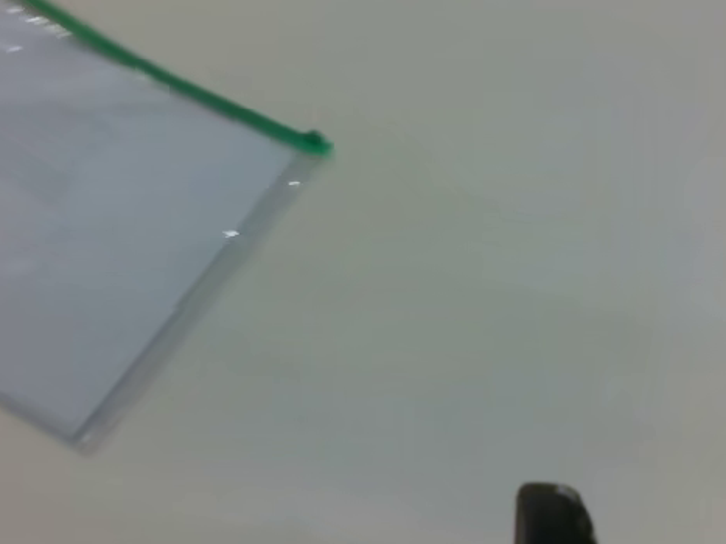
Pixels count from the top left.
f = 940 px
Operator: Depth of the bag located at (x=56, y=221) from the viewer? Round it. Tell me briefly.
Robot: It's 54 centimeters away.
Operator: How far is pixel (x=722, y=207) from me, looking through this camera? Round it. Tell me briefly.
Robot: It's 59 centimeters away.
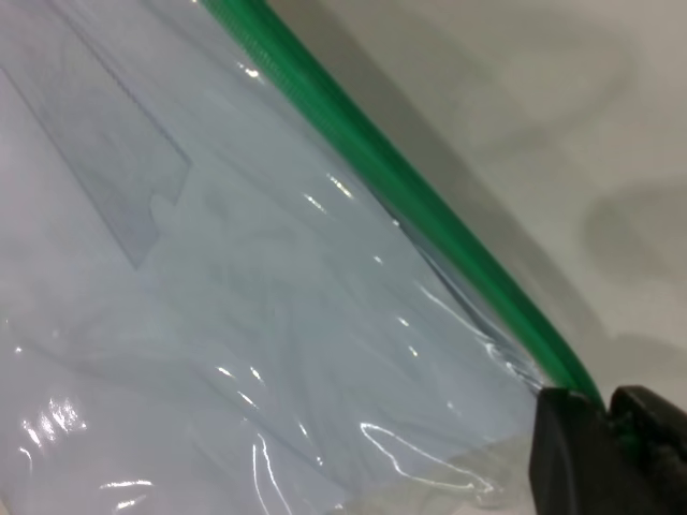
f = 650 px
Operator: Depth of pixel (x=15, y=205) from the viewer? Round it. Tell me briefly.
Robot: It's 24 centimeters away.
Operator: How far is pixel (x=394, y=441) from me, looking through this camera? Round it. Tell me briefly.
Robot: It's 21 centimeters away.
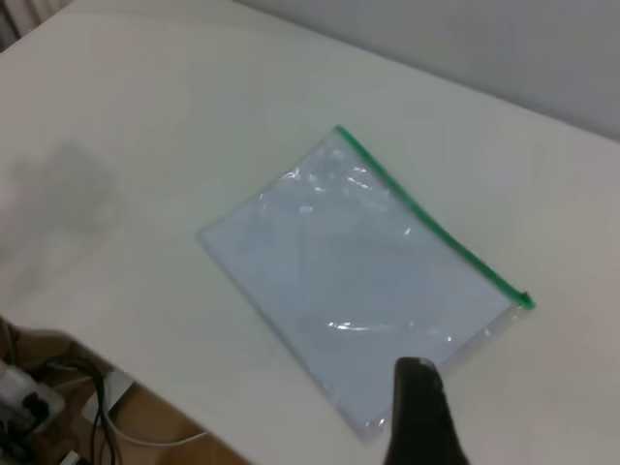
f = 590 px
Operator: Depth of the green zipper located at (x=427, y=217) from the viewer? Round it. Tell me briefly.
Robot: It's 69 centimeters away.
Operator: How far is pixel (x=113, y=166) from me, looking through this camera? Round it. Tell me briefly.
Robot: It's 78 centimeters away.
